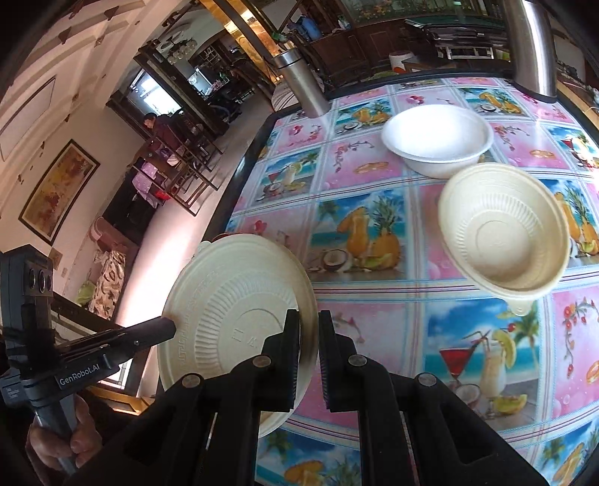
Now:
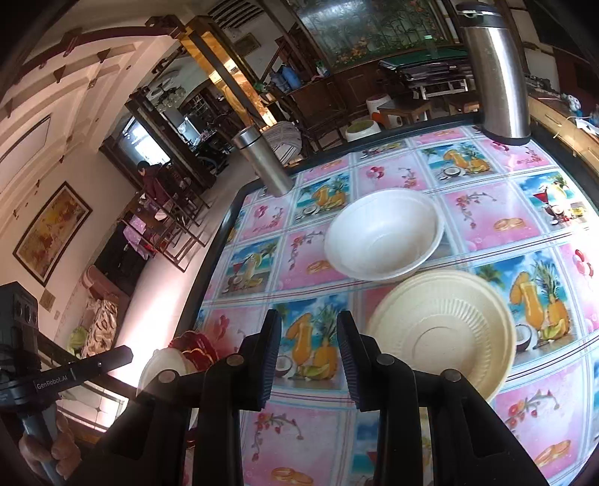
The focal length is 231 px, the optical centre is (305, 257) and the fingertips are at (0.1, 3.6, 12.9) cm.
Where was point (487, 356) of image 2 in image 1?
[542, 253]
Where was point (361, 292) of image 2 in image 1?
[416, 187]
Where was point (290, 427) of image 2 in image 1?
[348, 328]
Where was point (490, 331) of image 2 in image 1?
[543, 227]
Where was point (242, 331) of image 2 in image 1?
[283, 232]
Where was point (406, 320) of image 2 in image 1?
[466, 211]
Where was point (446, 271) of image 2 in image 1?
[502, 164]
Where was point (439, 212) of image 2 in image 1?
[488, 126]
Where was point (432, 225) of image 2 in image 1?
[482, 133]
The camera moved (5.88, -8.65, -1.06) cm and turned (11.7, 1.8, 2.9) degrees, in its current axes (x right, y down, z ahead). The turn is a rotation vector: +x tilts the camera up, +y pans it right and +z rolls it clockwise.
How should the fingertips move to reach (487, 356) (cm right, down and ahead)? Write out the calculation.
Same point in image 1: (542, 253)
Lens distortion: too large to triangulate
Estimated depth ≈ 15.3 cm
Right of the camera ≈ 17.4 cm
Down from the camera ≈ 9.5 cm
From the fingertips = (right, down, depth) - fingertips = (17.4, 9.5, 15.3) - (0.1, 3.6, 12.9) = (17.3, 5.9, 2.4) cm
Is that point where the fingertips would close? no
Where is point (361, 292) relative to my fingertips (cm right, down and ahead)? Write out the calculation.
Same point in image 1: (416, 187)
Lens distortion: too large to triangulate
Estimated depth ≈ 29.0 cm
Right of the camera ≈ 7.2 cm
Down from the camera ≈ 4.5 cm
From the fingertips = (right, down, depth) - fingertips = (7.2, 4.5, 29.0) - (0.1, 3.6, 12.9) = (7.1, 0.9, 16.1) cm
Is that point where the fingertips would close? no
